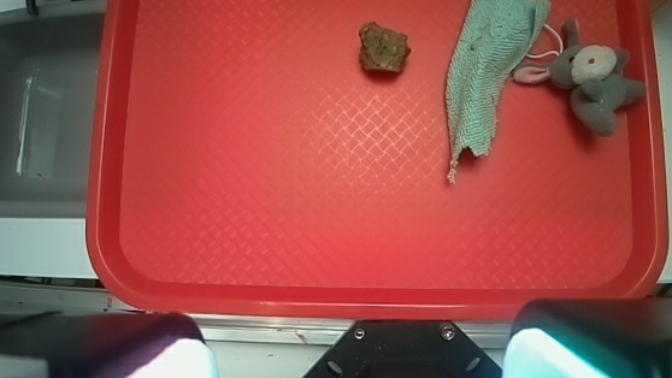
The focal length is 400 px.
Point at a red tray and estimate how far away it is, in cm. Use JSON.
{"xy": [342, 275], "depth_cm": 27.5}
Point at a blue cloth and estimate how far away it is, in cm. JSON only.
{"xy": [490, 57], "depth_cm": 25.9}
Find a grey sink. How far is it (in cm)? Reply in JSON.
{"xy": [34, 130], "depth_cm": 30.8}
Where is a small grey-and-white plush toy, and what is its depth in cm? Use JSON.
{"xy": [591, 84], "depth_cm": 24.6}
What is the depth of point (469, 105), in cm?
26.1
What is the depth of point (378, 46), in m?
0.269
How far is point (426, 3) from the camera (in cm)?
29.0
